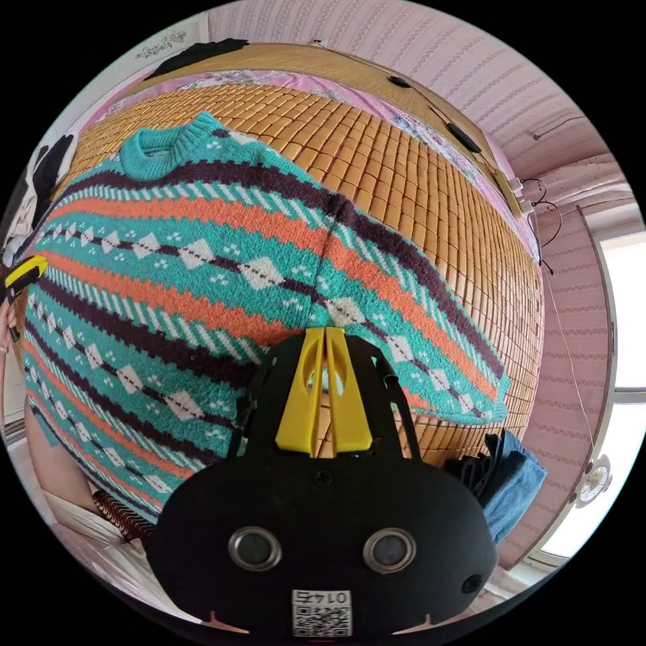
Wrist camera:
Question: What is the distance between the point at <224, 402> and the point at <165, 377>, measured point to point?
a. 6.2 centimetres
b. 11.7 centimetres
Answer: a.

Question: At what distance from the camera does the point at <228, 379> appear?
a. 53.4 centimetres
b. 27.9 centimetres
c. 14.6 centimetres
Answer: c.

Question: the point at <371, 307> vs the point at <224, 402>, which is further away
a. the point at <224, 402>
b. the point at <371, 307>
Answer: b.

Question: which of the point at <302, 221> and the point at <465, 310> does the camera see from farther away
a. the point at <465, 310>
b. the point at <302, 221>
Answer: a.

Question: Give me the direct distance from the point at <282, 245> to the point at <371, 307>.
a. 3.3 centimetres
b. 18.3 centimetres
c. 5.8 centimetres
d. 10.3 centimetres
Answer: d.

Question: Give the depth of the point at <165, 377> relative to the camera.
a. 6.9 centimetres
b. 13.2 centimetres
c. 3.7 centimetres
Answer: b.

